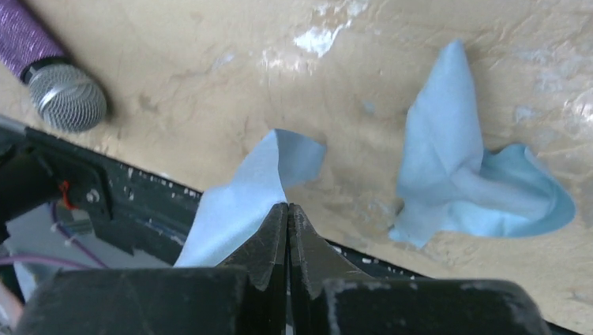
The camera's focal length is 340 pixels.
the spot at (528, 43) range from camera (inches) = 6
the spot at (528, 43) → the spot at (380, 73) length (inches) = 3
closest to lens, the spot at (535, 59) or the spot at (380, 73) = spot at (535, 59)
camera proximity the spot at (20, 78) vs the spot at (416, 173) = spot at (416, 173)
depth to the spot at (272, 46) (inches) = 8
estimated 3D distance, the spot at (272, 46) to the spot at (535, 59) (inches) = 5
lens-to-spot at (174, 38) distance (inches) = 9
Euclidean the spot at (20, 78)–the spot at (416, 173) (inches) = 12
